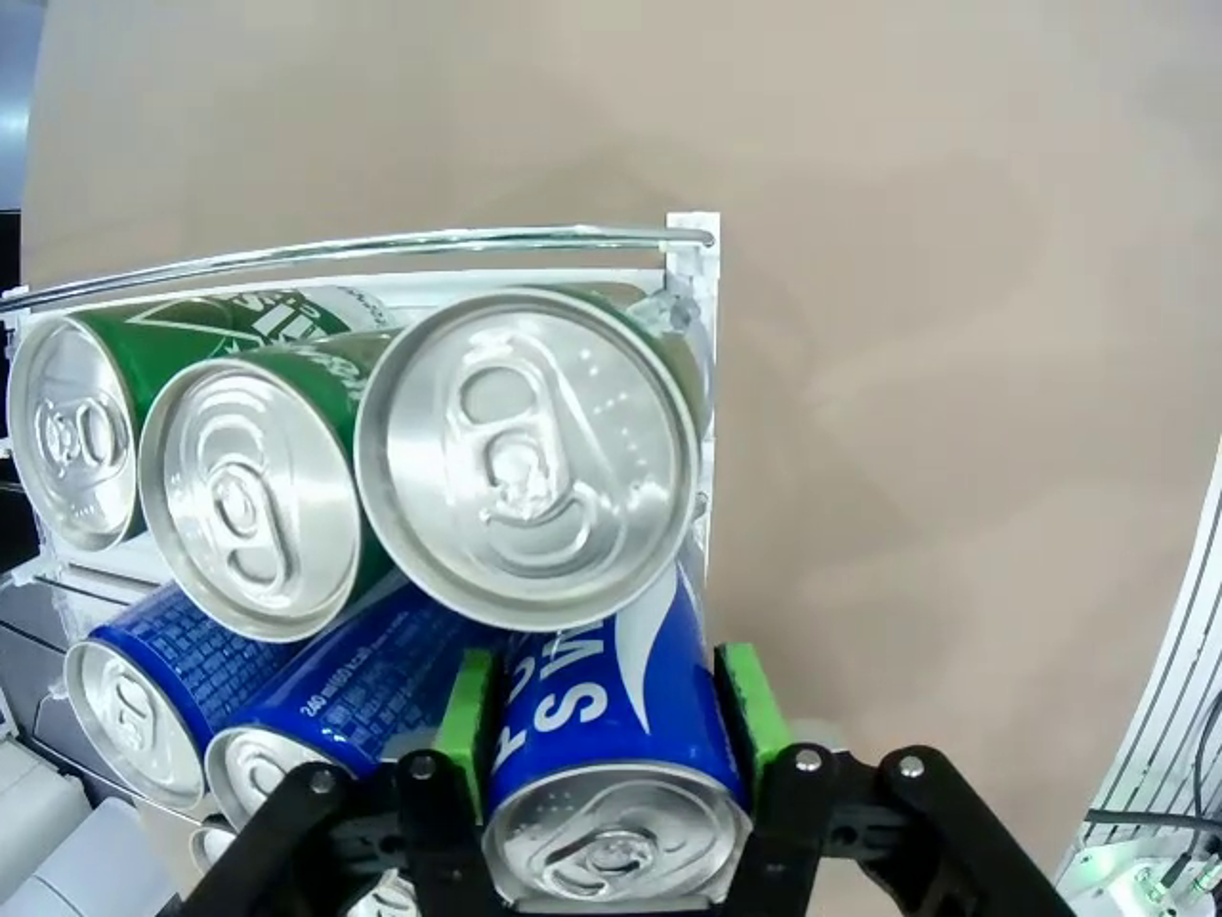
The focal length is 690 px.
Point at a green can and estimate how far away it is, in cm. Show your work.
Position in the image: (526, 461)
Edge pixels: (452, 306), (606, 615)
Size in the image = sqrt((606 - 452)^2 + (615 - 306)^2) = 345 px
True size ≈ 5.1 cm
Depth = focal length * true size / size in the image = 690 * 5.1 / 345 = 10.2 cm
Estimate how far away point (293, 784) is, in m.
0.095
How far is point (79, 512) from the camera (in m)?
0.122
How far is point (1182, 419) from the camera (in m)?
0.209
